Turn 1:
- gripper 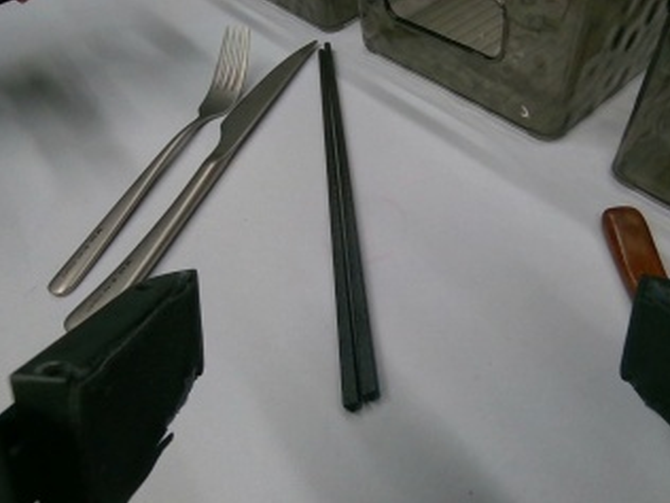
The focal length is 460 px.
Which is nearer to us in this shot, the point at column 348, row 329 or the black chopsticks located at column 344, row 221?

point at column 348, row 329

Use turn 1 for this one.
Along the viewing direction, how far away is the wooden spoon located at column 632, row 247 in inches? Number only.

6.8

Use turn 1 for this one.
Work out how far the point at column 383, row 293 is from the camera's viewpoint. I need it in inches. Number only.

7.5

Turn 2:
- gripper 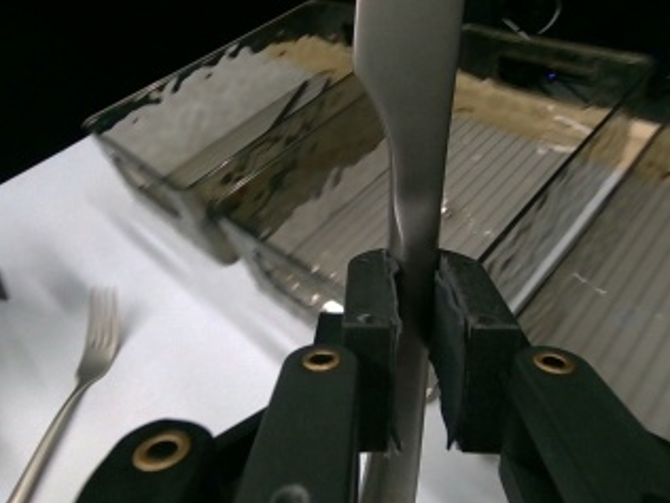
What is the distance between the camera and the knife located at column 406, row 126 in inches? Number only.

3.3

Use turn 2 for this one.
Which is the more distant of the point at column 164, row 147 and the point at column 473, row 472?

point at column 164, row 147

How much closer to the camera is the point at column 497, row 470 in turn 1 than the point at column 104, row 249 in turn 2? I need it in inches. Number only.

9.8

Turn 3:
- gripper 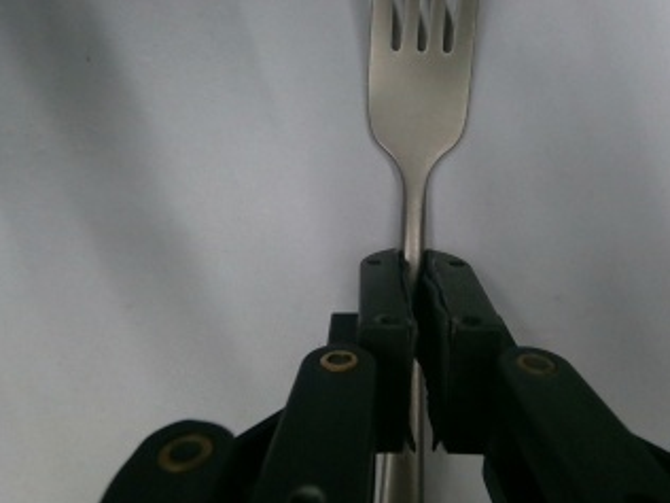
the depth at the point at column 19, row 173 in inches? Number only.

4.6

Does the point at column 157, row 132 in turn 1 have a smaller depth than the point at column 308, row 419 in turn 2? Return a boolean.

false

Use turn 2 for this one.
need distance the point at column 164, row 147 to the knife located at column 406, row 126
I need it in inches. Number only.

15.6

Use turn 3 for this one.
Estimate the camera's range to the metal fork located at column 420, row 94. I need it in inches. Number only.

4.4

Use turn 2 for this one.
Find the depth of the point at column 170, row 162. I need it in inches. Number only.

17.5

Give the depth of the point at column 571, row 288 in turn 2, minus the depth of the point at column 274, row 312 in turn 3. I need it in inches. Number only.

5.8

